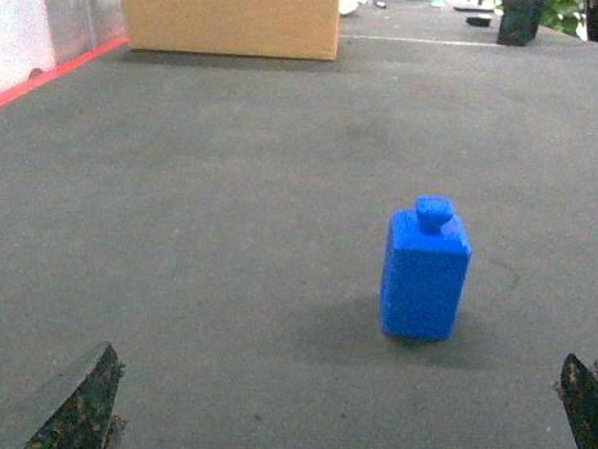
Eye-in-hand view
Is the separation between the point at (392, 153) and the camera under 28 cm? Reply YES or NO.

NO

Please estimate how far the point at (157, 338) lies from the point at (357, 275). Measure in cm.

15.9

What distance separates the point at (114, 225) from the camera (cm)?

46.7

